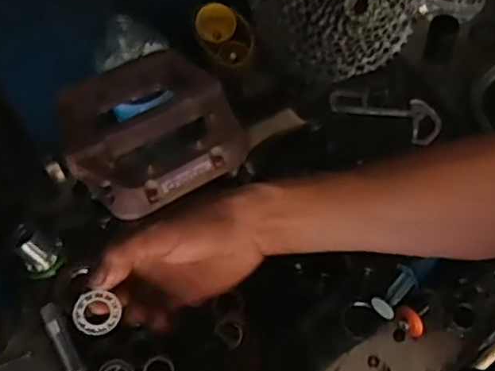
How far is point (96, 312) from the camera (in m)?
0.408
